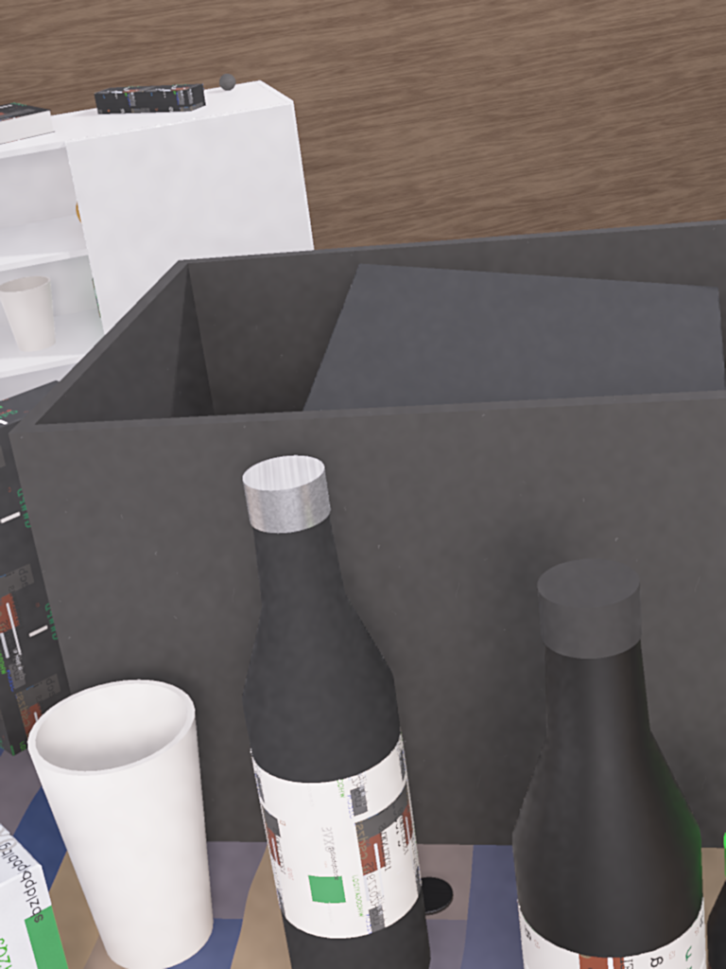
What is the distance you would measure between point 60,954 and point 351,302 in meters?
0.361

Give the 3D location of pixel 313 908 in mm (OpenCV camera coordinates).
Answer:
(-20, 169, 584)

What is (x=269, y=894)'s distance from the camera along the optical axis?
0.678 m

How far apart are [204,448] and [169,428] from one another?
1.7 cm

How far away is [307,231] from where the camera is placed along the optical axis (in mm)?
2447

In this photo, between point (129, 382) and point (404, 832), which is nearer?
point (404, 832)

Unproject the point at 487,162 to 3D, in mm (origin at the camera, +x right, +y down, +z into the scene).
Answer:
(353, -913, 4167)

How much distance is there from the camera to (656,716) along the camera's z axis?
0.644 meters

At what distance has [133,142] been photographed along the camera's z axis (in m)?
2.319

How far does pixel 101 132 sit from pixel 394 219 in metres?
1.900

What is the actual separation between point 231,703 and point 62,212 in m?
2.065

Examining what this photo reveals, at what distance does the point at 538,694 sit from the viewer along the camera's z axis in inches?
25.59

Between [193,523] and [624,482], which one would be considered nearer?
[624,482]

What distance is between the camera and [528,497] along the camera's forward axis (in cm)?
61.0

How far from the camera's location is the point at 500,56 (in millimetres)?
4064

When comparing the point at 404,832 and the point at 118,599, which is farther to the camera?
the point at 118,599

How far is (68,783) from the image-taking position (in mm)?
592
